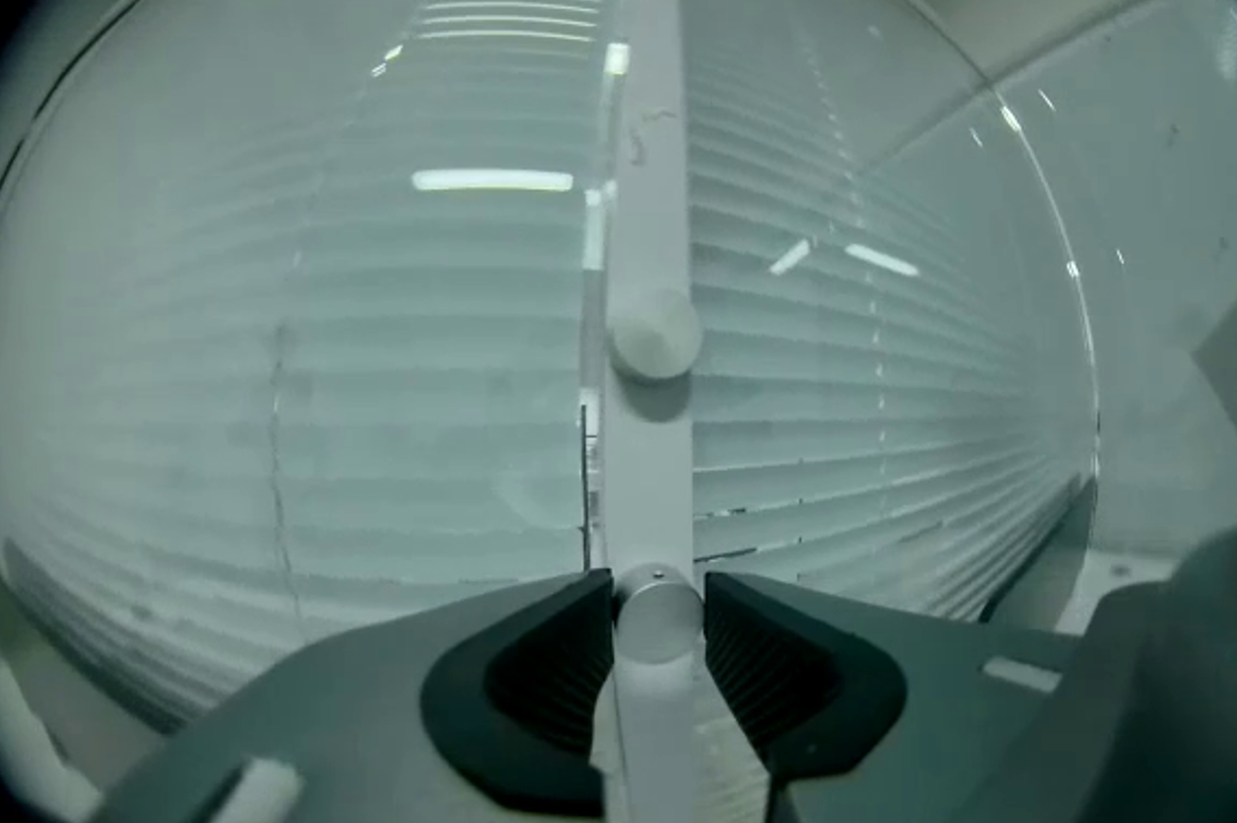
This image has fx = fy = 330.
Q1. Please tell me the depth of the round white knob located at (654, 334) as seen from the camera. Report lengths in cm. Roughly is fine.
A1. 10

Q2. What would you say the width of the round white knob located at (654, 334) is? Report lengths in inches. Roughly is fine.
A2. 1

